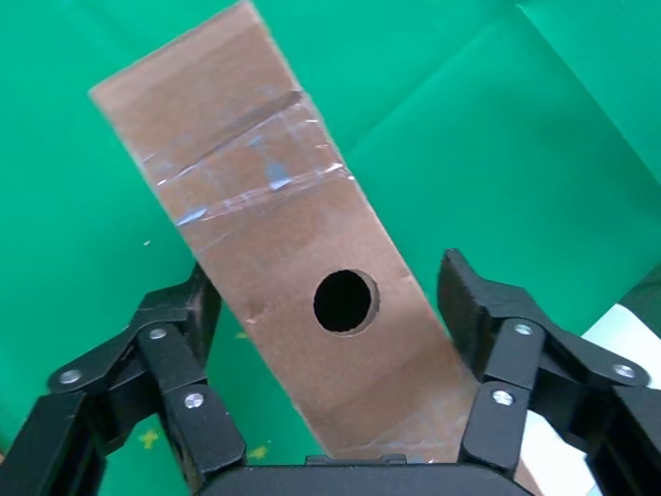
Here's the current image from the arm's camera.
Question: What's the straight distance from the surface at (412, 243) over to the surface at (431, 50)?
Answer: approx. 16.1 cm

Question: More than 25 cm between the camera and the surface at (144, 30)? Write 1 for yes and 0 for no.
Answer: 1

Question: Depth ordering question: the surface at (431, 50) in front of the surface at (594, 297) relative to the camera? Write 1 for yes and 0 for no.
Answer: 1

